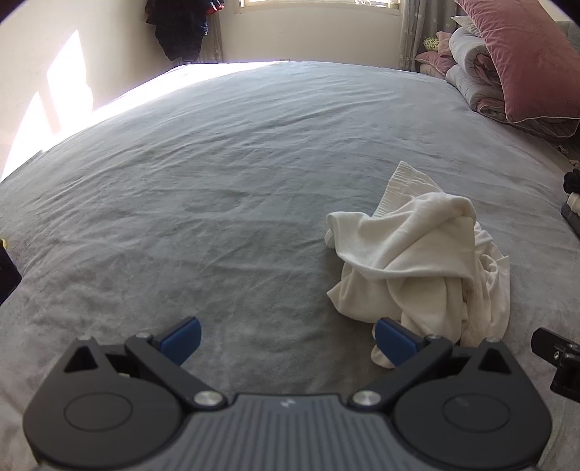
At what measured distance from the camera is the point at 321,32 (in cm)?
167.9

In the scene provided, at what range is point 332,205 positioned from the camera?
0.290 meters

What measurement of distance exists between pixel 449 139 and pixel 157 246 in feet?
1.768

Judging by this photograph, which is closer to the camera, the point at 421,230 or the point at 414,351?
the point at 414,351

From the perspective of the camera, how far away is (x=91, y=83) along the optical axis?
117.2 cm

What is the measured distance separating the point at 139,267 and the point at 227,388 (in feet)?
0.485

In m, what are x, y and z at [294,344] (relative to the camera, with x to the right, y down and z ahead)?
(0.005, 0.062, 0.185)

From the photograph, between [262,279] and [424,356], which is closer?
[424,356]

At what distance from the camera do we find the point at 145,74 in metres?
1.577

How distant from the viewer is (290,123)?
469mm

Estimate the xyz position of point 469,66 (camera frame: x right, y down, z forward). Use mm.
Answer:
(607, -633, 584)

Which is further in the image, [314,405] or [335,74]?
[335,74]

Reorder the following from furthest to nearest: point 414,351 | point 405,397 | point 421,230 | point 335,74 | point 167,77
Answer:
point 167,77
point 335,74
point 421,230
point 414,351
point 405,397

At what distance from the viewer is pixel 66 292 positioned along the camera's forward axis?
21.1 cm

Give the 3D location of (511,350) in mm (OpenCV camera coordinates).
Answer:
(189, 80, 160)

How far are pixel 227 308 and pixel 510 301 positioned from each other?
0.854 ft

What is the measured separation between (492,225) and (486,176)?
5.55 inches

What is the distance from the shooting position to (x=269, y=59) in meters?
1.945

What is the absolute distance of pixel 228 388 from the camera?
0.162 m

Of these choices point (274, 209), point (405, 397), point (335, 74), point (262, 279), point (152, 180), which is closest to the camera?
point (405, 397)

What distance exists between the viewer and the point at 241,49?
6.246 feet

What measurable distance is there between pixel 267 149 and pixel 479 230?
0.311 metres

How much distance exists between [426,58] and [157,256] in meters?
2.119
